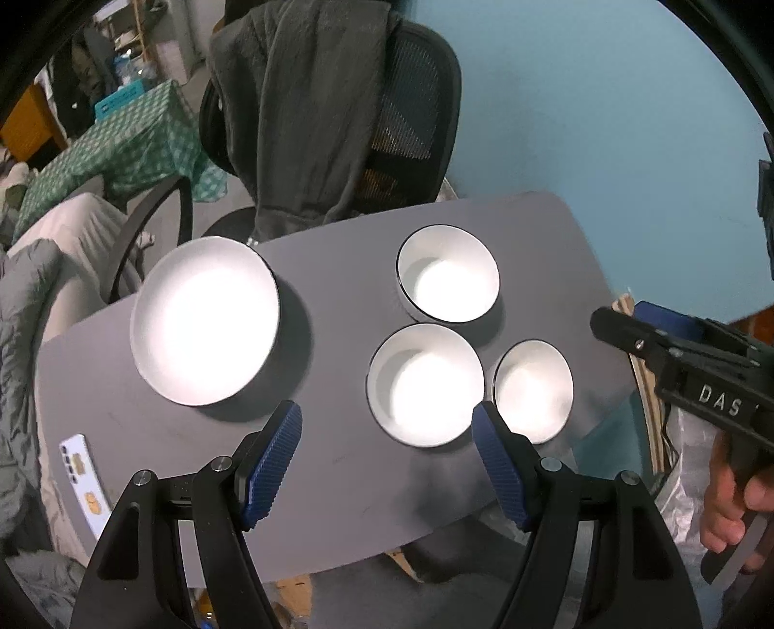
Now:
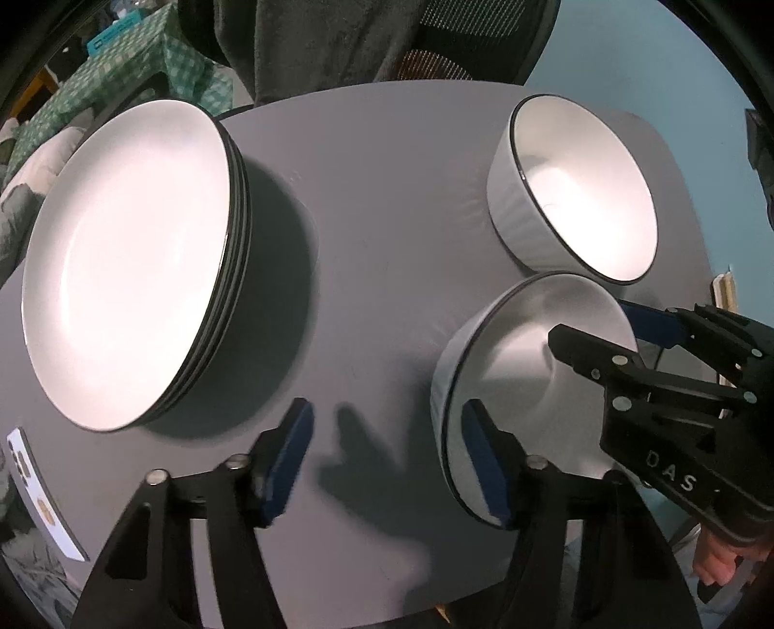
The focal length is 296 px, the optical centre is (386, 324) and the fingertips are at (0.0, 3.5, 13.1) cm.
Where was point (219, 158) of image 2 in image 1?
[264, 280]
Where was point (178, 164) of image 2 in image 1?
[236, 276]
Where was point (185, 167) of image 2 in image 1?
[241, 279]
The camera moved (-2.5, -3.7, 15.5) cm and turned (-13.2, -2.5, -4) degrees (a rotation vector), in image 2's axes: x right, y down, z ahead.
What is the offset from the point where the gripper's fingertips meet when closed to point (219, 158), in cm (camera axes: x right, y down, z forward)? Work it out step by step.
Same point in image 1: (264, 280)
Lens distortion: too large to triangulate
Depth ≈ 11.4 cm
Right of the camera ≈ -8.3 cm
Down from the camera ≈ -8.3 cm
From the fingertips = (right, down, depth) - fingertips = (-8.3, -8.3, 11.4) - (0.0, 3.5, 13.1) = (-8.3, -11.8, -1.7) cm
Between the fingers? no
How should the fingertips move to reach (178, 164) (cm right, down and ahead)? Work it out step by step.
Same point in image 1: (236, 276)
Lens distortion: too large to triangulate
Depth ≈ 12.0 cm
Right of the camera ≈ -11.9 cm
Down from the camera ≈ -9.2 cm
From the fingertips = (right, down, depth) - fingertips = (-11.9, -9.2, 12.0) - (0.0, 3.5, 13.1) = (-11.9, -12.7, -1.1) cm
Between the fingers? no
